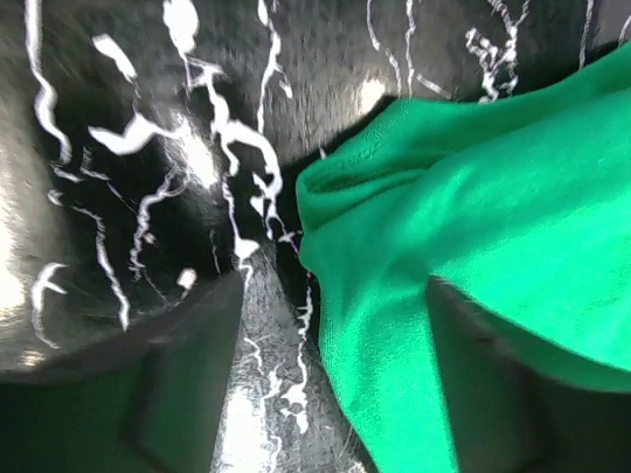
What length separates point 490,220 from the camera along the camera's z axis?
0.145m

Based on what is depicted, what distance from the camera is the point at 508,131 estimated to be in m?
0.167

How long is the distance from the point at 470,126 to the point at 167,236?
111 mm

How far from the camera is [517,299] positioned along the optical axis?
17.4 cm

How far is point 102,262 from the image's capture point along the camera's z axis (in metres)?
0.138

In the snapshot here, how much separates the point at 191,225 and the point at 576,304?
0.525ft

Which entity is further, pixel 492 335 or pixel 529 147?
pixel 529 147

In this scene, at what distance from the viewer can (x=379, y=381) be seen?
0.165 meters

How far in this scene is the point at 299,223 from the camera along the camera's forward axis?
0.525 feet

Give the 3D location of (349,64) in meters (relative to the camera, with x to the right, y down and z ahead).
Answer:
(0.011, -0.056, 0.147)

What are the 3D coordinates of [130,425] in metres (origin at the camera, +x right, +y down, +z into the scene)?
(-0.028, 0.029, 0.070)

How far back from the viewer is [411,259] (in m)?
0.148

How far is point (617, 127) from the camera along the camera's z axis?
147mm

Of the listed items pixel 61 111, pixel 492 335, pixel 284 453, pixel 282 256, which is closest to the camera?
pixel 492 335

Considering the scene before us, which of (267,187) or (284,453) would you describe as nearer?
(267,187)

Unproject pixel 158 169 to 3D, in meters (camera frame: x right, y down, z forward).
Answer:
(-0.046, -0.020, 0.135)

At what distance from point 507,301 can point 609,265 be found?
53 mm

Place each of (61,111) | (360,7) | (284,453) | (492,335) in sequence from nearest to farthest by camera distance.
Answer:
(492,335), (61,111), (360,7), (284,453)

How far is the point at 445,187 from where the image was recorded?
143mm

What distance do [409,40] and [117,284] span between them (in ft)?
0.406

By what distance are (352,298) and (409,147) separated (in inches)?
2.16

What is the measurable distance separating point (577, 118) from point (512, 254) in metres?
0.052

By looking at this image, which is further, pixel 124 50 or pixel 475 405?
pixel 124 50
